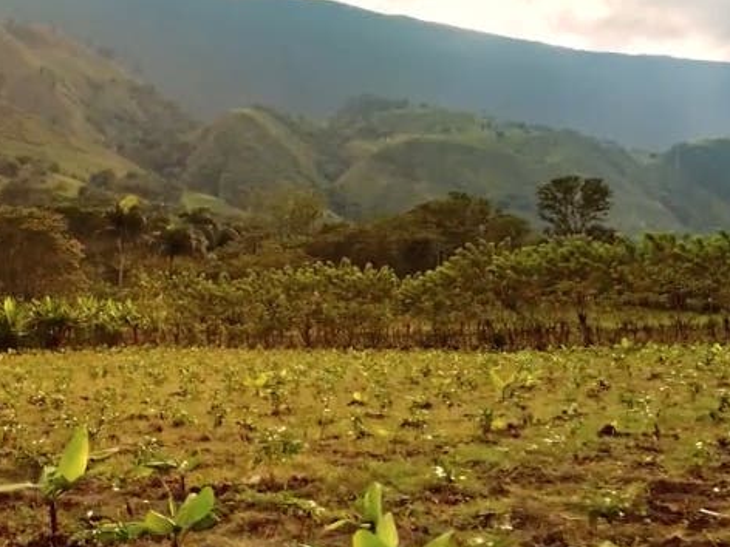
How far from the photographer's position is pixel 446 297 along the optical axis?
158 feet

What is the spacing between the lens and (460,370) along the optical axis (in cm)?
2610

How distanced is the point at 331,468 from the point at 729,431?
6311mm

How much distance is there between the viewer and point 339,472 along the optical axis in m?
11.9

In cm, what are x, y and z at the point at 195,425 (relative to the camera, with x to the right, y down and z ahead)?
(-305, 278, 1658)

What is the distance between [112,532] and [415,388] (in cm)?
1422

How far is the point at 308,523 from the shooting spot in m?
9.54

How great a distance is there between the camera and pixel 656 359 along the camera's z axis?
27053mm

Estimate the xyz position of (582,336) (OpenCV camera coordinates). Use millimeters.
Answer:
(12182, 3530, 48547)

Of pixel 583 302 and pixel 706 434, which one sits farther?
pixel 583 302

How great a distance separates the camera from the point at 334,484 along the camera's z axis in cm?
1125

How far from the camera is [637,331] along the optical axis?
4972 centimetres

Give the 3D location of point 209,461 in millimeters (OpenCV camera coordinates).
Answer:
(-2215, 2711, 13108)

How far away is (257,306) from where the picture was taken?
49277 mm

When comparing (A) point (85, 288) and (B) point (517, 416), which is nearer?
(B) point (517, 416)

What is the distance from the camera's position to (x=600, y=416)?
625 inches

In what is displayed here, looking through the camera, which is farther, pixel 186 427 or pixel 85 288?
pixel 85 288

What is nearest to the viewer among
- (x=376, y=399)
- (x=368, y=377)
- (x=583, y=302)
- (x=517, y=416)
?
(x=517, y=416)

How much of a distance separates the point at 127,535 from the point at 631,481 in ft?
19.3

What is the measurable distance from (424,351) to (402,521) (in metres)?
31.4

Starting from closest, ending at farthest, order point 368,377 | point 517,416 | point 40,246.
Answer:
point 517,416, point 368,377, point 40,246

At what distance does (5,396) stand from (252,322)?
27633mm

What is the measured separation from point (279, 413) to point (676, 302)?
1597 inches
